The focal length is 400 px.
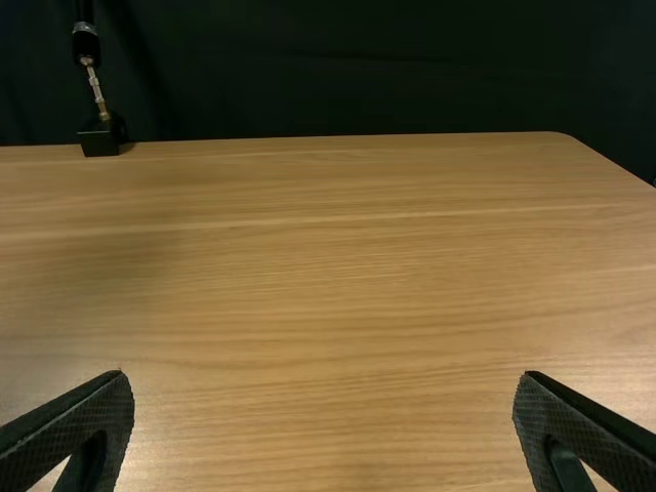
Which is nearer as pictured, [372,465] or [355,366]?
[372,465]

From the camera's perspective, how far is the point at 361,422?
239 millimetres

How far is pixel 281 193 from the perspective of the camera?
0.464 meters

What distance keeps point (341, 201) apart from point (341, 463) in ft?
0.945

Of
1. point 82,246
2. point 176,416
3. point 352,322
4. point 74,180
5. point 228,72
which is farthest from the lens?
point 228,72

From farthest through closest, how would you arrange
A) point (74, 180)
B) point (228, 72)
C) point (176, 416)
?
point (228, 72) > point (74, 180) > point (176, 416)

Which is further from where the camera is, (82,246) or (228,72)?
(228,72)

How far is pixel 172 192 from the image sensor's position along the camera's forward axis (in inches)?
18.29

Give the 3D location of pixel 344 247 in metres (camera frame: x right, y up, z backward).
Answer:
(0.022, 0.000, -0.380)

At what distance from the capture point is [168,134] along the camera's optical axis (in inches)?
26.24

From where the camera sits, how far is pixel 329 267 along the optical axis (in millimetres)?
357

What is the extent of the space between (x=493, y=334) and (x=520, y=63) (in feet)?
1.709

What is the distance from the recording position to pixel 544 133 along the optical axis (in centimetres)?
62.2

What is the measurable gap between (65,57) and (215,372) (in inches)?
22.62

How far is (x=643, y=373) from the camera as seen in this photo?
0.880 feet

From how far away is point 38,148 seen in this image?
56.4cm

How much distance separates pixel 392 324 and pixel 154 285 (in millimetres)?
199

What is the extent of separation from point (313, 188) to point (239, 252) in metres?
0.144

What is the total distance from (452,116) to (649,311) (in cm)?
44.7

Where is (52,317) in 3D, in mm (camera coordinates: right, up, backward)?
(-208, -54, -304)

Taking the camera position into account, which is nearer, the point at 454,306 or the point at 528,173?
the point at 454,306

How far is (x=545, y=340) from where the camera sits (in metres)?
0.291

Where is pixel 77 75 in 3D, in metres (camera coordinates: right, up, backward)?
(-0.371, 0.262, -0.598)
